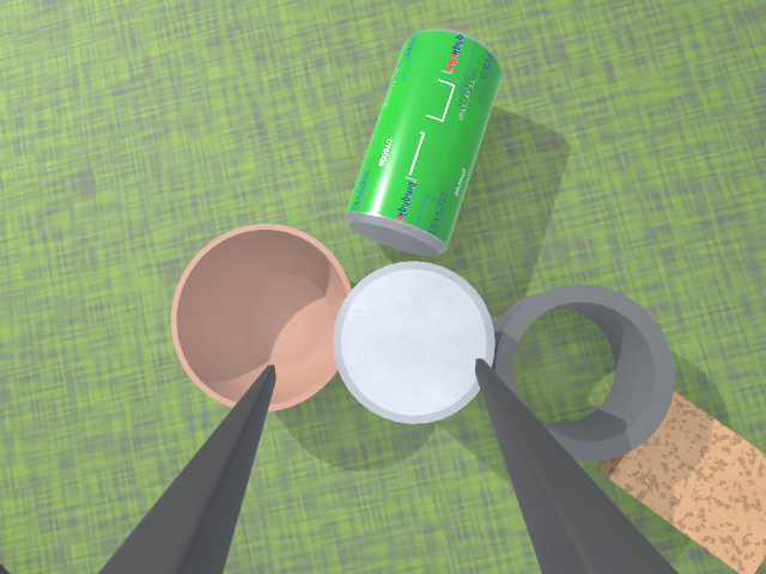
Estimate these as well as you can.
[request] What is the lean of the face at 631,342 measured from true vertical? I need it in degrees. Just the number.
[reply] 0
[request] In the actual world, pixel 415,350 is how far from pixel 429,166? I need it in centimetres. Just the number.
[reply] 11.4
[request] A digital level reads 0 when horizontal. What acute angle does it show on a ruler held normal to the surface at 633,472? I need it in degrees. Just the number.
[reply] 90
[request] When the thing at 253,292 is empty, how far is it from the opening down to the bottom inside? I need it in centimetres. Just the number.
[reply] 4.6
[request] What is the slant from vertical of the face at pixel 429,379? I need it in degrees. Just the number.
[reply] 90
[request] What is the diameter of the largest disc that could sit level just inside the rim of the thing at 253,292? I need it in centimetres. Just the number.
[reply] 10.0
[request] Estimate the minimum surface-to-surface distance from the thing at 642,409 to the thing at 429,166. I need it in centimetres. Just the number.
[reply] 5.4
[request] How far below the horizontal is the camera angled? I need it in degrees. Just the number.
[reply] 83
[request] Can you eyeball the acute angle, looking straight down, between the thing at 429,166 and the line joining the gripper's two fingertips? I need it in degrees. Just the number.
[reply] 70
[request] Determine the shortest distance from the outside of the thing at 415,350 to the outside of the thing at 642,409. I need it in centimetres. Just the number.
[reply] 1.4
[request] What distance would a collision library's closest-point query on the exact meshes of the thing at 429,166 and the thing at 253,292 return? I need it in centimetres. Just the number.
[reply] 2.1
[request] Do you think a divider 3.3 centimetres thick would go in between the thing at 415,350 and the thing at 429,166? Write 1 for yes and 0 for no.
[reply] 0
